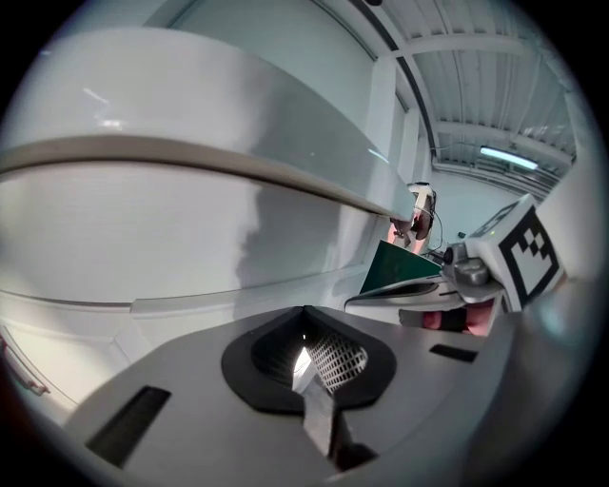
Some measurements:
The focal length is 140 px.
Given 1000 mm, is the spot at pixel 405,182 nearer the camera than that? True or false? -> false
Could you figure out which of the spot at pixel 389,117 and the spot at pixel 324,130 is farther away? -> the spot at pixel 389,117
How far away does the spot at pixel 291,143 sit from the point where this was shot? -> 70 mm
